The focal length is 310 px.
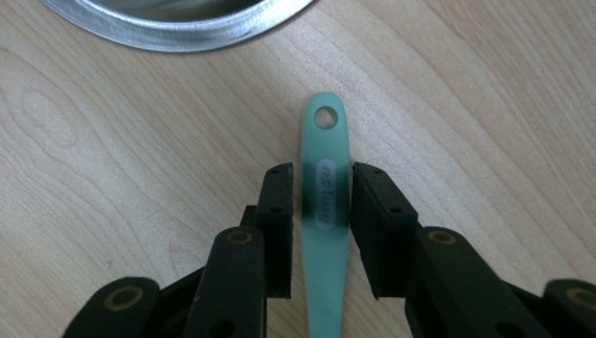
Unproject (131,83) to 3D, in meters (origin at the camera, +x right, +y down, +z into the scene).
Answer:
(-0.060, -0.031, 0.110)

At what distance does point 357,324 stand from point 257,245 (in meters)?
0.080

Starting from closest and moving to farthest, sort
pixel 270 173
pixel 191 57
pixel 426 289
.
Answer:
pixel 426 289 < pixel 270 173 < pixel 191 57

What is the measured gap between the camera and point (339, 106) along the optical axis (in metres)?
0.107

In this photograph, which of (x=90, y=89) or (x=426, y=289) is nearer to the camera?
(x=426, y=289)

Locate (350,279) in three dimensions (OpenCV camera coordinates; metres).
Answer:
(0.021, 0.043, 0.119)

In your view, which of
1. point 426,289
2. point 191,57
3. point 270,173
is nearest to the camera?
point 426,289

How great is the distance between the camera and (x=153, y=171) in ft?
0.375

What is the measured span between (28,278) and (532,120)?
201 millimetres

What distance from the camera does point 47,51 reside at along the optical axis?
10.8 centimetres

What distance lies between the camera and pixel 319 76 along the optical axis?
0.109 meters

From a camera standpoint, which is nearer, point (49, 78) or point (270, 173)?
point (270, 173)

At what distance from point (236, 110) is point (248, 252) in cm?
6.2

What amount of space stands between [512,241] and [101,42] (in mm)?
168

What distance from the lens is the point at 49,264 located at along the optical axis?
0.120m

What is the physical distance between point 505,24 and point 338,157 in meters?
0.076

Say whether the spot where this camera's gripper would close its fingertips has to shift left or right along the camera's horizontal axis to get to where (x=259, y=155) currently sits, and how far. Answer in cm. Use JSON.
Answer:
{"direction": "left", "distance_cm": 2.3}

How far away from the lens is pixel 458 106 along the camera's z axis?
0.357 feet

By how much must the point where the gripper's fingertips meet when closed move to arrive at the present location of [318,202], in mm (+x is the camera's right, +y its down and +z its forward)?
(-3, 3, -20)

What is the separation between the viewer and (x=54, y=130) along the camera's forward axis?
112 millimetres

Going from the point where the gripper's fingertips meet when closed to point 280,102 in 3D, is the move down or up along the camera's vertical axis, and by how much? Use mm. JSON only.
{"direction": "up", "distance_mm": 30}

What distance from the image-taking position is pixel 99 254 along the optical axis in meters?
0.119

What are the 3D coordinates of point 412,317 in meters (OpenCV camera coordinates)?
(0.026, 0.034, 0.069)

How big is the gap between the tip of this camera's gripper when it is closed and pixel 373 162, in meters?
0.021

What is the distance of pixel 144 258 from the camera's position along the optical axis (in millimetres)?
119
